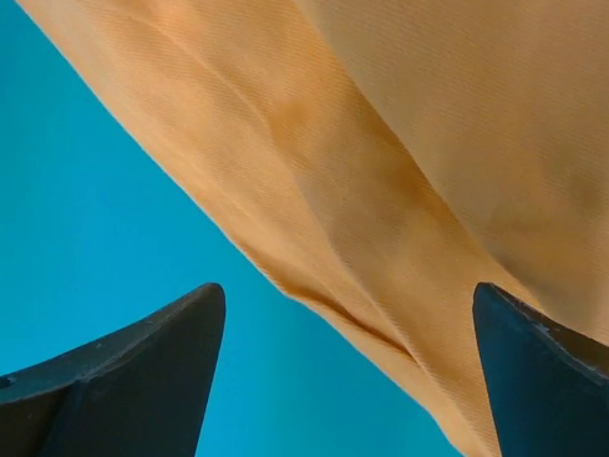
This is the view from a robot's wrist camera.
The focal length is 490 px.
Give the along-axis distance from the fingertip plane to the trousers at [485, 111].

About 3.6 cm.

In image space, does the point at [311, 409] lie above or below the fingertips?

Below.

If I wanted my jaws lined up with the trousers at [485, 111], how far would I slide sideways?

Right by 4.0 cm.

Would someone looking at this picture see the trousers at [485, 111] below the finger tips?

No.

